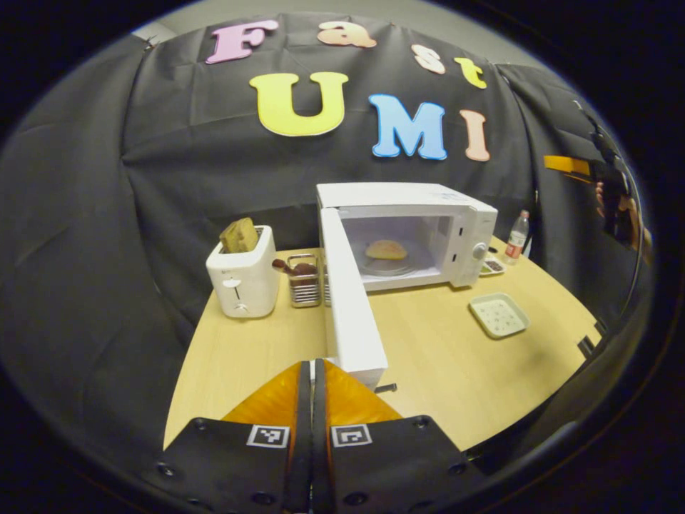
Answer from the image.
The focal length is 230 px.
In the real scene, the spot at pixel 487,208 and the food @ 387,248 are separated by 32.4 centimeters, point to point.
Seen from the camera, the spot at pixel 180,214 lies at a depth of 64.4 centimeters.
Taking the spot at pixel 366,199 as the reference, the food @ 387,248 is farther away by 18.6 centimeters.
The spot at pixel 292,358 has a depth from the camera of 41.7 centimeters.
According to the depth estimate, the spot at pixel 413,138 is 75.9 centimeters from the camera.
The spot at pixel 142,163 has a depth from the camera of 49.0 centimeters.
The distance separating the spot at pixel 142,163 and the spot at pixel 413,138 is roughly 100.5 centimeters.
